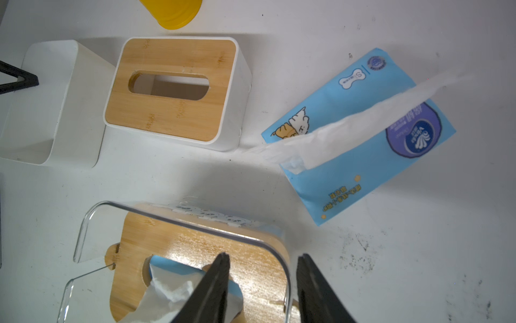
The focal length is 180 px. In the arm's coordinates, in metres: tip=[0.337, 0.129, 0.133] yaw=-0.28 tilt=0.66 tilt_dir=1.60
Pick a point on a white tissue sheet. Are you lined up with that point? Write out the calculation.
White tissue sheet: pixel (171, 288)
Spot straight below the gripper: (284, 223)
Offset right in the picture ≈ -0.084 m
Offset up in the picture ≈ -0.038 m
Picture right, in the arm's axes = (cos(yaw), sin(yaw)) = (cos(-0.28), sin(-0.28)) = (0.961, -0.276)
Picture up, in the arm's axes = (-sin(yaw), cos(yaw)) = (0.276, 0.961)
Move = offset right × picture right + offset up × picture up = -0.084 × (0.961, -0.276) + (-0.038) × (0.276, 0.961) = (-0.091, -0.013) m
Target = tip + move = (0.337, 0.129) + (-0.091, -0.013) = (0.246, 0.116) m
Distance to move = √((-0.091)² + (-0.013)²) = 0.092 m
Lined up (within 0.02 m)? 0.092 ≥ 0.02, so no
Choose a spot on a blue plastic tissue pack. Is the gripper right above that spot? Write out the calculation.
Blue plastic tissue pack: pixel (330, 186)
Spot straight below the gripper: (284, 223)
Offset right in the picture ≈ 0.046 m
Offset up in the picture ≈ 0.039 m
Picture right, in the arm's axes = (cos(yaw), sin(yaw)) = (cos(-0.28), sin(-0.28)) = (0.961, -0.276)
Picture up, in the arm's axes = (-sin(yaw), cos(yaw)) = (0.276, 0.961)
Move = offset right × picture right + offset up × picture up = 0.046 × (0.961, -0.276) + 0.039 × (0.276, 0.961) = (0.055, 0.025) m
Target = tip + move = (0.337, 0.129) + (0.055, 0.025) = (0.392, 0.154) m
Distance to move = √(0.055² + 0.025²) = 0.060 m
Lined up (within 0.02 m)? 0.060 ≥ 0.02, so no
